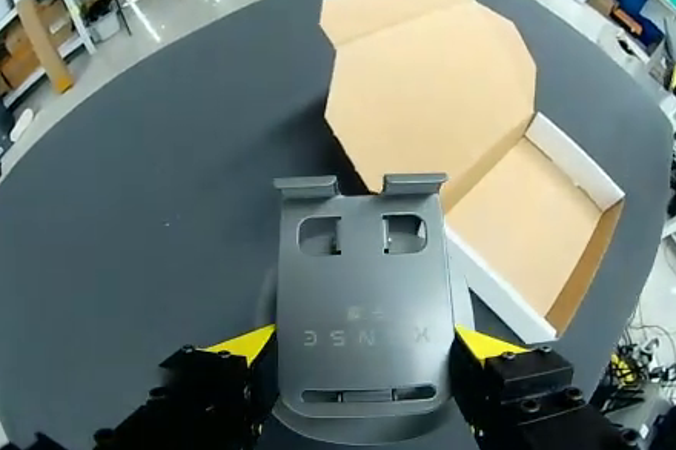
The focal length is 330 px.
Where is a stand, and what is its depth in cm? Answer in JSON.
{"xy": [363, 303], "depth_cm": 9.4}
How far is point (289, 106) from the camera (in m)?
0.33
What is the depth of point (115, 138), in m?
0.29
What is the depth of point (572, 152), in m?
0.30
